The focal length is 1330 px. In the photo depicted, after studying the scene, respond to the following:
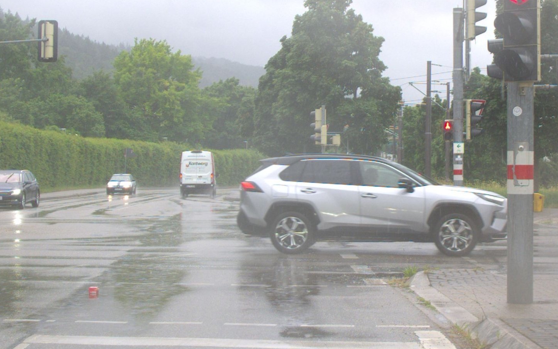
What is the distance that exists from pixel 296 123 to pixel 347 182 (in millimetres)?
47007

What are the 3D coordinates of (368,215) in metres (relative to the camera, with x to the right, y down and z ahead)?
(1.47, 0.67, 21.85)

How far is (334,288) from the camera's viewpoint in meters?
21.9

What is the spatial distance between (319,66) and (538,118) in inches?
459

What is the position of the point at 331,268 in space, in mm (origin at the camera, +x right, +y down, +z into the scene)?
(873, 1556, 22047)

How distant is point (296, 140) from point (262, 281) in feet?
158

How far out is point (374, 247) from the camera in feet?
71.4

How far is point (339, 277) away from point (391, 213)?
137cm

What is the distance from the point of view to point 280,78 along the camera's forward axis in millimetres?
70620

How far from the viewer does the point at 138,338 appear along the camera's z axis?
37.6 feet

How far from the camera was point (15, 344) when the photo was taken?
1105cm

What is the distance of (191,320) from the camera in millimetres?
13015

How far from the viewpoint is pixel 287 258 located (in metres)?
21.9

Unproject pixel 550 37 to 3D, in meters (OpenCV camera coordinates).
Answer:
(10.40, -5.19, 50.95)

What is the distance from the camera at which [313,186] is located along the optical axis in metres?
22.0

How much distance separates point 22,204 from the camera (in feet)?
163

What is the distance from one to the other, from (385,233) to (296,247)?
1.50m

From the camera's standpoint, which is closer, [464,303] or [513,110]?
[464,303]

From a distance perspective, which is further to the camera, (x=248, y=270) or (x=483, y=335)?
(x=248, y=270)

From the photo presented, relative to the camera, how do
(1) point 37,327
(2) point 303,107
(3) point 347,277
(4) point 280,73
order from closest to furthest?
(1) point 37,327 < (3) point 347,277 < (2) point 303,107 < (4) point 280,73

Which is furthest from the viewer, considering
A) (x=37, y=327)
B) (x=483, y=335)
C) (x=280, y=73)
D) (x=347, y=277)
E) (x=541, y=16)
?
(x=280, y=73)

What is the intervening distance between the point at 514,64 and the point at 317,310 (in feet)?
106
